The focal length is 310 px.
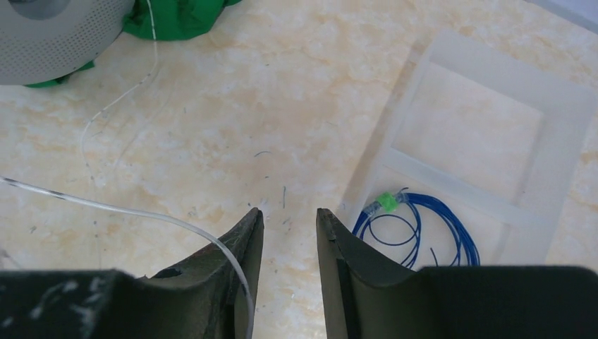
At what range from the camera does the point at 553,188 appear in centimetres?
30.9

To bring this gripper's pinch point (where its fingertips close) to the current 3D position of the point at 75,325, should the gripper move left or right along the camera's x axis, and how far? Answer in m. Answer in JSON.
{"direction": "left", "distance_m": 0.018}

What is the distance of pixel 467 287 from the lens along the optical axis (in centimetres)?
3.3

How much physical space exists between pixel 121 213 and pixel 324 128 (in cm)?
24.3

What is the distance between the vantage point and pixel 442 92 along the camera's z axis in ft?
1.181

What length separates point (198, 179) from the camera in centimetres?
33.9

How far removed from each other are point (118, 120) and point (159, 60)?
8.6cm

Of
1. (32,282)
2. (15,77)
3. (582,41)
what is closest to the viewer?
(32,282)

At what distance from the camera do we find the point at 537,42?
14.83 inches

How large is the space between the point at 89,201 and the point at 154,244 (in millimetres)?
86

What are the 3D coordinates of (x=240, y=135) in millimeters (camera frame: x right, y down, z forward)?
(-67, -41, 348)

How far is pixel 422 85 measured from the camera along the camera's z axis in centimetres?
36.1

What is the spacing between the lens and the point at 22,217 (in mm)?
328

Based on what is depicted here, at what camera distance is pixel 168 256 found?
32.4 cm

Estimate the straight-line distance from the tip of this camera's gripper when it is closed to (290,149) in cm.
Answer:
20.3

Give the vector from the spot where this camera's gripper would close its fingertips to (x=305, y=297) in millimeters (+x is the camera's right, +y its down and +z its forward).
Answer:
(11, 111, 170)

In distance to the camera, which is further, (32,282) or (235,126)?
(235,126)

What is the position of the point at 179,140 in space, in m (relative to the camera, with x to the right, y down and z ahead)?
(-0.136, -0.036, 0.346)

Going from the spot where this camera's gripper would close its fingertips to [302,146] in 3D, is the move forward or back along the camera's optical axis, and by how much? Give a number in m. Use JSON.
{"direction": "forward", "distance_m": 0.198}

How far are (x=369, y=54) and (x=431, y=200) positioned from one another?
18.6 centimetres

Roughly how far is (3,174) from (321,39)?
15.52 inches

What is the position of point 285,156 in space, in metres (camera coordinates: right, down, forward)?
(-0.015, -0.017, 0.345)

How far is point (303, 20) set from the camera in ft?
1.231

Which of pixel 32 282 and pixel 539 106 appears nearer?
pixel 32 282

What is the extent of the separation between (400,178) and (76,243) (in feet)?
1.181

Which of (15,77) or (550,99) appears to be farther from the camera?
(550,99)

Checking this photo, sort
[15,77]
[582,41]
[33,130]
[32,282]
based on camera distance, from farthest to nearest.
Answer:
[582,41], [33,130], [15,77], [32,282]
